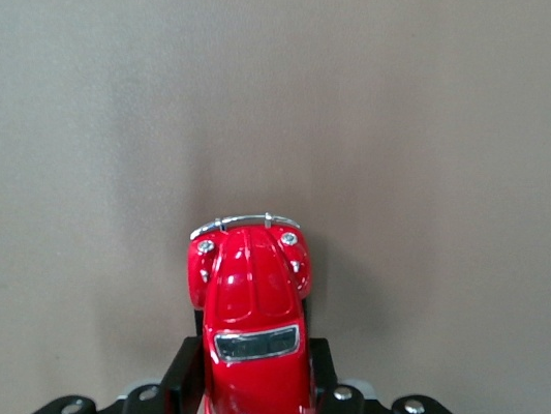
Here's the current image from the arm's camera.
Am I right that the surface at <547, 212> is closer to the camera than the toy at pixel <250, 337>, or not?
No
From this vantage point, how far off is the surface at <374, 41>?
Approx. 15.8 cm
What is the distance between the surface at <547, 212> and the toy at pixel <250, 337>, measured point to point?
Approx. 14.6 cm
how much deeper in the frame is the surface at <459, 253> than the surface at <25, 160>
Approx. 2.9 cm
